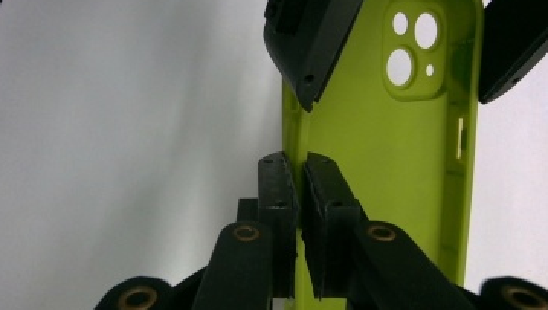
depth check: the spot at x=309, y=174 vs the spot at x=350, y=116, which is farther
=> The spot at x=350, y=116.
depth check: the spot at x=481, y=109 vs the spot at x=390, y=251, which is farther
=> The spot at x=481, y=109.
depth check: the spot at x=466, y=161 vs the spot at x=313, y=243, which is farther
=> The spot at x=466, y=161.
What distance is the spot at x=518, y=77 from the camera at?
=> 118 mm.
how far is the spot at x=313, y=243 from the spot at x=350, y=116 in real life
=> 47 mm.
